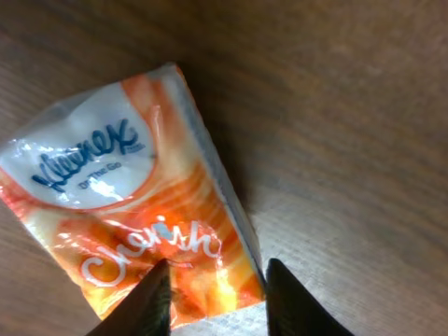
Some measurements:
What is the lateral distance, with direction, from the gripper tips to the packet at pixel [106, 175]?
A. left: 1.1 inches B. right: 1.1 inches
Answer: A
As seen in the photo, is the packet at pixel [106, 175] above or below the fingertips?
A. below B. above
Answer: B
